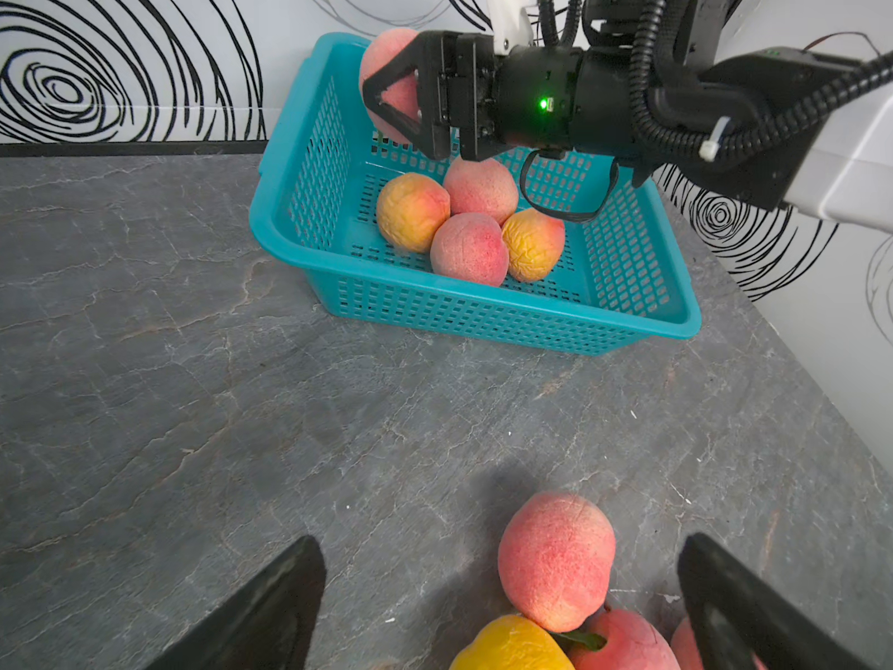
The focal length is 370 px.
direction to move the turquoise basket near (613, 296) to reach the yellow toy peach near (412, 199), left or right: left
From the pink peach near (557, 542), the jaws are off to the left as seen in the photo.
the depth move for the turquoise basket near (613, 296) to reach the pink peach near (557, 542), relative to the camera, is closer
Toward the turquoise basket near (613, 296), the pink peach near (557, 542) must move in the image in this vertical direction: up.
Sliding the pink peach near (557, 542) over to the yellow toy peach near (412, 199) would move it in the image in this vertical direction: up.
